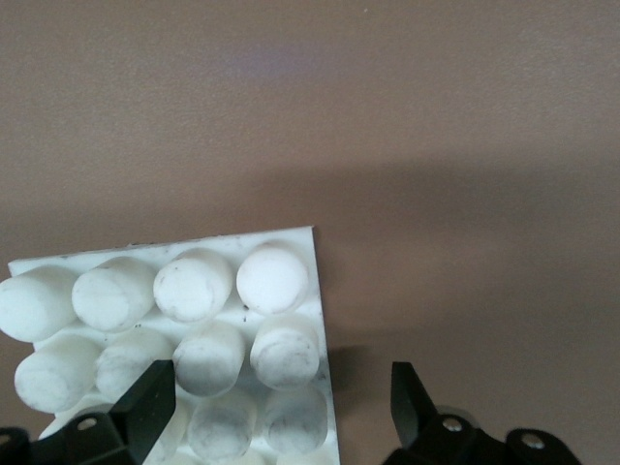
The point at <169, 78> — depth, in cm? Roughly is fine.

14

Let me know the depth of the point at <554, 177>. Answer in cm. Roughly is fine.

15

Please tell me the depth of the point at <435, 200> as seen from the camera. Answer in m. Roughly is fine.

0.15

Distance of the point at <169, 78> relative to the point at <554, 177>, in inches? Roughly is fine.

6

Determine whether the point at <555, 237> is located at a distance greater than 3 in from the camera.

Yes

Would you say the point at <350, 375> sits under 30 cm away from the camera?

Yes

